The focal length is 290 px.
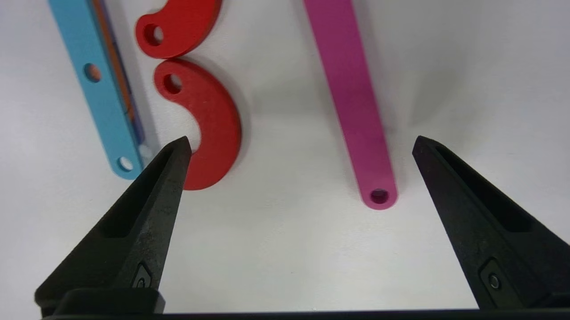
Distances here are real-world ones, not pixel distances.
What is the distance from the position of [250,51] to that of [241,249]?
12.0 cm

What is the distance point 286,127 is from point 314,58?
0.036 meters

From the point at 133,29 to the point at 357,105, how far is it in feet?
0.370

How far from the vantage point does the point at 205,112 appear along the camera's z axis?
14.1 centimetres

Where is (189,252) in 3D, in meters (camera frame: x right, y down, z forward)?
(-0.063, 0.064, 0.195)

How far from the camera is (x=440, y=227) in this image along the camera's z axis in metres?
0.150

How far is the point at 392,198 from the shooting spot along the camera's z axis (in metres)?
0.141

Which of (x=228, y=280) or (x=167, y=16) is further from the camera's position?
(x=228, y=280)

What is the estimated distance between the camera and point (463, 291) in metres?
0.164

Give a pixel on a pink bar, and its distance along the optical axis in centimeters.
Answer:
[352, 97], 12.5 centimeters

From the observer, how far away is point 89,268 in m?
0.065

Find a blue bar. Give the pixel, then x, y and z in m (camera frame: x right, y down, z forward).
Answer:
(100,89), at (-0.091, -0.034, 0.142)

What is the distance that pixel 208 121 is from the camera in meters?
0.142

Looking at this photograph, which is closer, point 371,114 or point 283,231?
point 371,114

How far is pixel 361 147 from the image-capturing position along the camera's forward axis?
0.134 meters

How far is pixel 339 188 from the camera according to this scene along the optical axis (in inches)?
5.98

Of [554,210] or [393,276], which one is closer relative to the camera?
[554,210]

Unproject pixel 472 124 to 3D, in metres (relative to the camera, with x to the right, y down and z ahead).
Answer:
(0.084, -0.015, 0.125)

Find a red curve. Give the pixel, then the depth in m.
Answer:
[209, 124], 0.143 m

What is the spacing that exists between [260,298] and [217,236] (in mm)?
57
